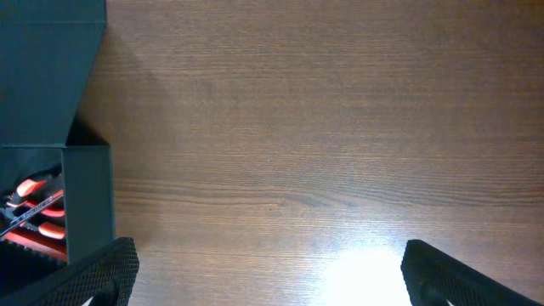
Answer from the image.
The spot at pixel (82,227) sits thirty-three centimetres from the camera.
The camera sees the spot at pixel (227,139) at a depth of thirty-seven centimetres.
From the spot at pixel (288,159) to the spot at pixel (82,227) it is twenty-seven centimetres.
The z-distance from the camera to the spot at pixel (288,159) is thirty-seven centimetres.
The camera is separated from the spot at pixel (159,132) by thirty-eight centimetres.
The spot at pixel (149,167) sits thirty-eight centimetres from the camera.
